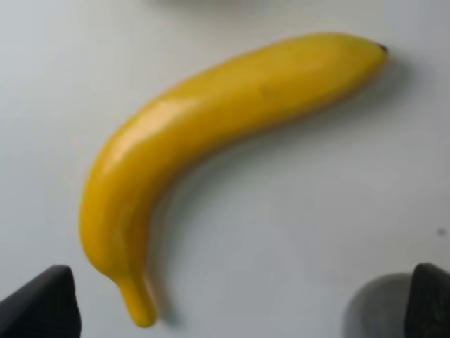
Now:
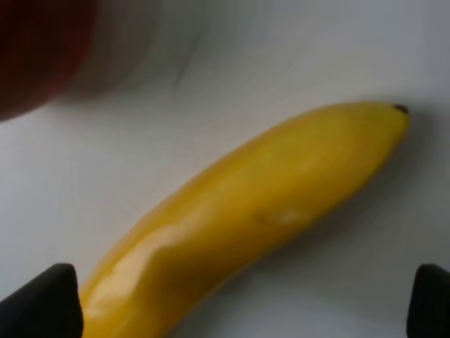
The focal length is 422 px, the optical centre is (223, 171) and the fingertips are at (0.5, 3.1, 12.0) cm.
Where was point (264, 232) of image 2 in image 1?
[263, 103]
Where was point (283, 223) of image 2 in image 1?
[278, 100]
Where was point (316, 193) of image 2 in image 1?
[304, 86]
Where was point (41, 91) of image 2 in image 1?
out of view
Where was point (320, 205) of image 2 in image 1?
[305, 96]
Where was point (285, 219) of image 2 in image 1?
[280, 98]
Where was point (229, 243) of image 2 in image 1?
[236, 105]
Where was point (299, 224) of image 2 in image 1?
[288, 105]
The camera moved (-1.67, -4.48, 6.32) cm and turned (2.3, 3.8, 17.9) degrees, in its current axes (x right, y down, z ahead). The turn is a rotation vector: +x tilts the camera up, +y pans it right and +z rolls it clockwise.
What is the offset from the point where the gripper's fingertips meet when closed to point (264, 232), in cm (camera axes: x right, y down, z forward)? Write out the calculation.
Same point in image 1: (263, 103)
Lens distortion: small
With the camera's turn undone = (263, 103) rotated by (-2.3, -3.8, -17.9) degrees = (215, 116)
Shift in y = 116 - 232 = -116 px
Pixels from centre = 116 - 171 = -55 px
Depth = (focal length · move down - pixels from centre · move ahead) / shift = (422 · (-4.48) - (-55) · 6.32) / (-116) = (-1890.56 - (-347.6)) / (-116) = -1542.96 / (-116) = 13.3 cm
Right of the camera = (x - centre x) · depth / focal length = (264 - 223) · 13.3 / 422 = 1.3 cm
Down from the camera = (y - centre y) · depth / focal length = (232 - 171) · 13.3 / 422 = 1.9 cm
From the fingertips = (right, down, depth) - fingertips = (1.3, 1.9, 13.3) - (0.5, 3.1, 12.0) = (0.8, -1.2, 1.3) cm
If I closed now, would that point be between the fingertips? no
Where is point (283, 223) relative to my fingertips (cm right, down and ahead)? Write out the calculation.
Same point in image 1: (278, 100)
Lens distortion: small
With the camera's turn undone = (278, 100) rotated by (-2.3, -3.8, -17.9) degrees = (228, 108)
Shift in y = 108 - 223 = -115 px
Pixels from centre = 108 - 171 = -63 px
Depth = (focal length · move down - pixels from centre · move ahead) / shift = (422 · (-4.48) - (-63) · 6.32) / (-115) = (-1890.56 - (-398.16)) / (-115) = -1492.4 / (-115) = 13.0 cm
Right of the camera = (x - centre x) · depth / focal length = (283 - 223) · 13.0 / 422 = 1.8 cm
Down from the camera = (y - centre y) · depth / focal length = (223 - 171) · 13.0 / 422 = 1.6 cm
From the fingertips = (right, down, depth) - fingertips = (1.8, 1.6, 13.0) - (0.5, 3.1, 12.0) = (1.3, -1.5, 1.0) cm
If I closed now, would that point be between the fingertips? no
